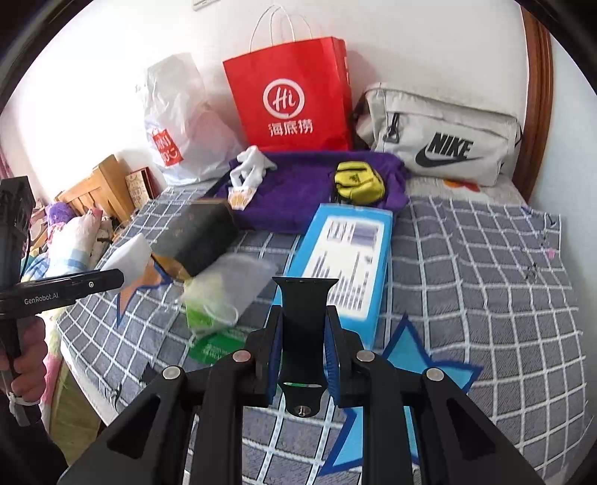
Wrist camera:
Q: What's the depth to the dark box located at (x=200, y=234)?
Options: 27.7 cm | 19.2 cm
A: 27.7 cm
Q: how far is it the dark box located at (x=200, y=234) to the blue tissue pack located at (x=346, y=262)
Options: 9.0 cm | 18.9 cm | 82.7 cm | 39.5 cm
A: 18.9 cm
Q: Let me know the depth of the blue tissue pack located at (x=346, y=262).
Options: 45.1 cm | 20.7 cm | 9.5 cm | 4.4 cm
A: 20.7 cm
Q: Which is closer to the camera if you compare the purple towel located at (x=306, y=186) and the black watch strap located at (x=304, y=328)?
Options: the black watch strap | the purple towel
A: the black watch strap
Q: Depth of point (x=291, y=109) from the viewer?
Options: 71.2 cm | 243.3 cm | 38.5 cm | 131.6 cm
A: 38.5 cm
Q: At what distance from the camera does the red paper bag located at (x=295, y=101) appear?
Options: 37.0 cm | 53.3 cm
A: 37.0 cm
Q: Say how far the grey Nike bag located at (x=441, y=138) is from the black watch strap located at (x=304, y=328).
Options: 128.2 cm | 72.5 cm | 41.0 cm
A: 41.0 cm
